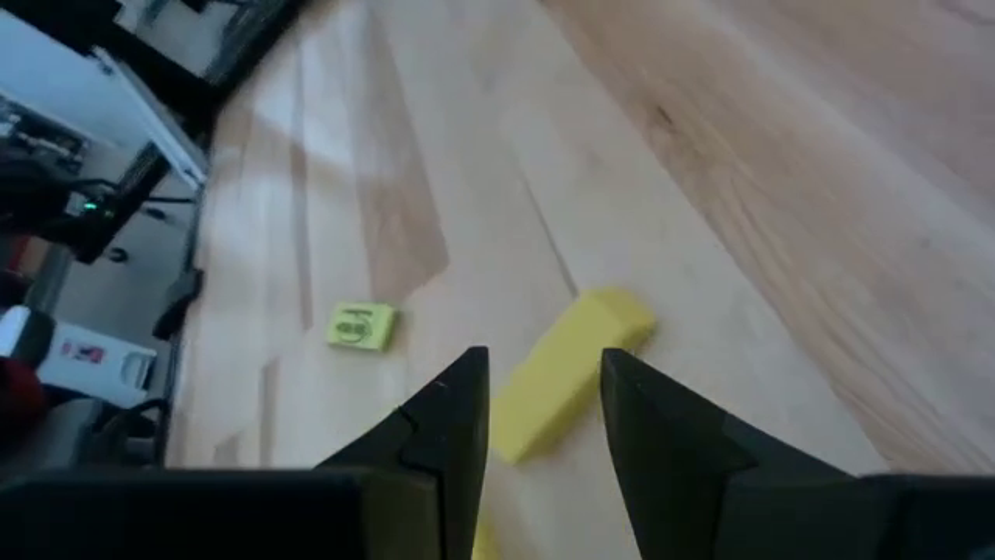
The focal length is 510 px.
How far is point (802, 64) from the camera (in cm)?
14.5
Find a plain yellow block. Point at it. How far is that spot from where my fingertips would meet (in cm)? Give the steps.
Where the fingertips would meet: at (547, 368), depth: about 10.9 cm
Plain yellow block: at (563, 371), depth: about 14.3 cm
Forward = object depth - fingertip depth = 14.3 - 10.9 = 3.4 cm
Right of the fingertips: about 0.8 cm
Down from the fingertips: about 0.6 cm
Straight-line distance = sqrt(forward^2 + right^2 + down^2) = sqrt(3.4^2 + 0.8^2 + 0.6^2) = 3.5 cm
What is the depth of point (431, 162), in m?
0.25
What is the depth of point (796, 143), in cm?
13.8
